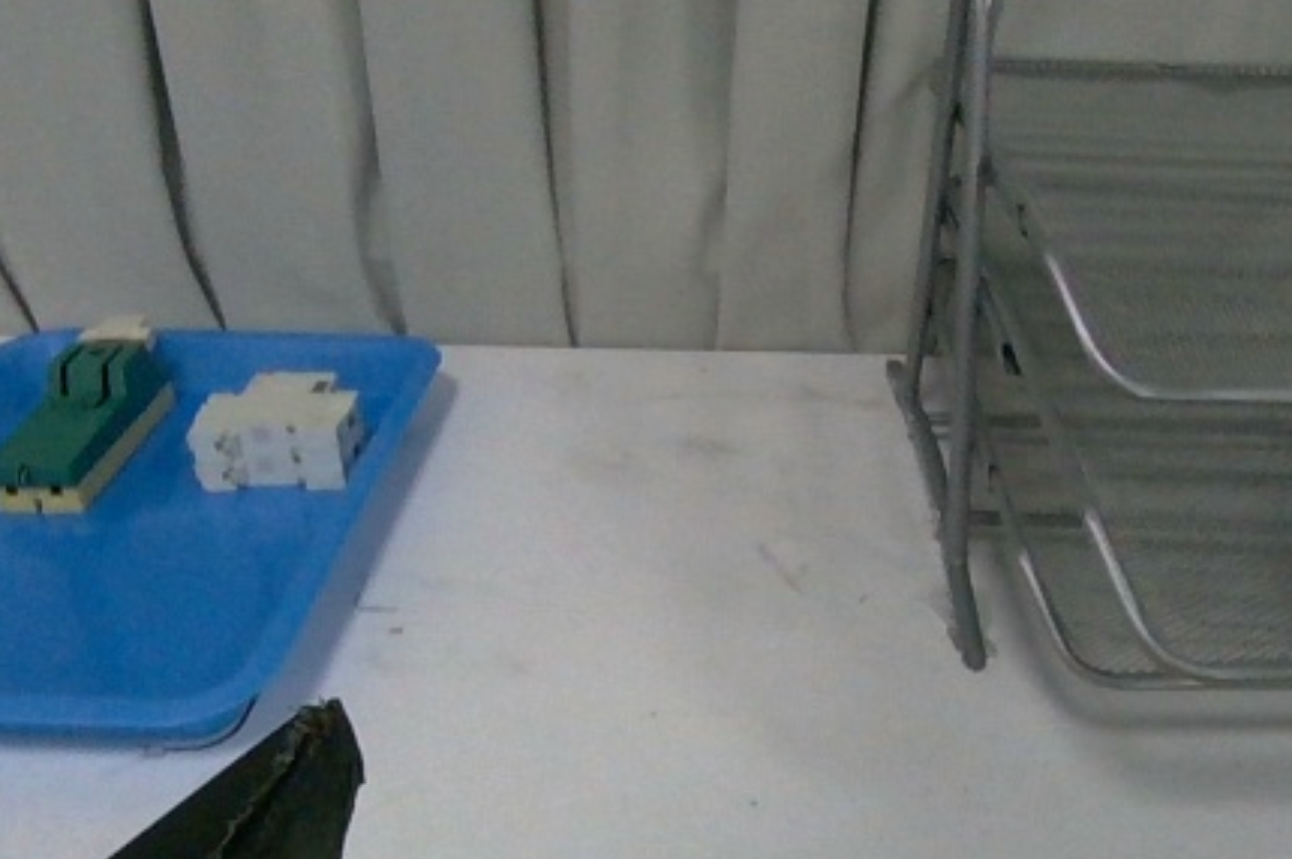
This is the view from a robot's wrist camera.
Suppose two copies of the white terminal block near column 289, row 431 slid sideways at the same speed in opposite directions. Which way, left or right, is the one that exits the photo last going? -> right
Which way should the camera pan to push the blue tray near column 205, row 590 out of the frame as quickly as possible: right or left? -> right
